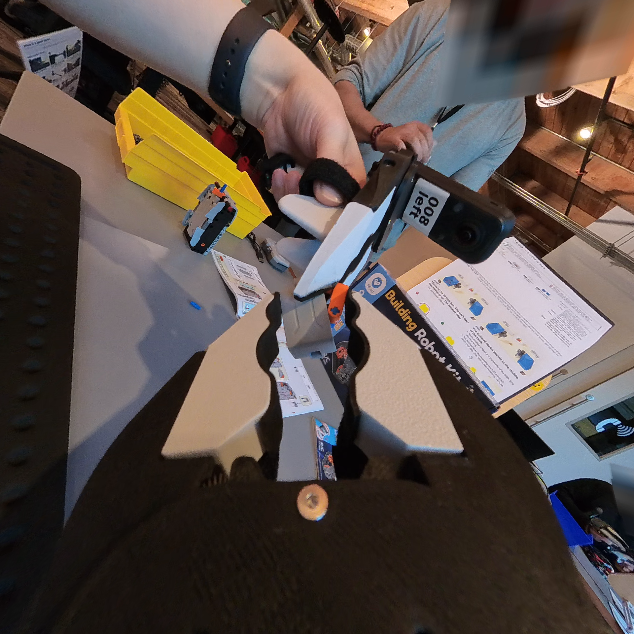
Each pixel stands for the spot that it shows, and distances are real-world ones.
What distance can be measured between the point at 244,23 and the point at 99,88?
87.74 inches

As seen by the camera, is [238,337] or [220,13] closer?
[238,337]

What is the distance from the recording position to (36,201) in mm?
287

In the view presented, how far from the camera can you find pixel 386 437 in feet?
0.216

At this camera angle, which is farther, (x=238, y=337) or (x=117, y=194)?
(x=117, y=194)

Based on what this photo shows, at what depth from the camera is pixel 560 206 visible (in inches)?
163.50

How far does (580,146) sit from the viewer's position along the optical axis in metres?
3.321

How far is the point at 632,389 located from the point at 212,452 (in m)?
4.916

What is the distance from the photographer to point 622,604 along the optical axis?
117.4 cm

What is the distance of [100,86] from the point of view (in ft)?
5.215

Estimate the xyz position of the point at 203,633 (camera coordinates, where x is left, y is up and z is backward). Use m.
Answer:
(0.016, -0.044, -0.037)

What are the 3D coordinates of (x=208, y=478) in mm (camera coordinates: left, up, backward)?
(24, -37, -60)

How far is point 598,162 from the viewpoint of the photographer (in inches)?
128.85

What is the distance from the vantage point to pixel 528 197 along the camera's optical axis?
3828 mm

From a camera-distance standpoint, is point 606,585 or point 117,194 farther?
point 606,585

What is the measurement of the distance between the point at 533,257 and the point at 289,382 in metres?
0.638

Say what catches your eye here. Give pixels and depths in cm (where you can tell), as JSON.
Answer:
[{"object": "black studded mat", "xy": [31, 274], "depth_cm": 23.4}, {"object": "dark blue kit box", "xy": [411, 329]}, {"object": "open instruction sheet", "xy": [514, 308], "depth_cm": 54.8}, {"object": "grey table", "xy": [113, 326], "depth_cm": 28.2}, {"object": "loose blue pin", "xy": [194, 304], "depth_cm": 39.1}]

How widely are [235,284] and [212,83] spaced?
32.9cm
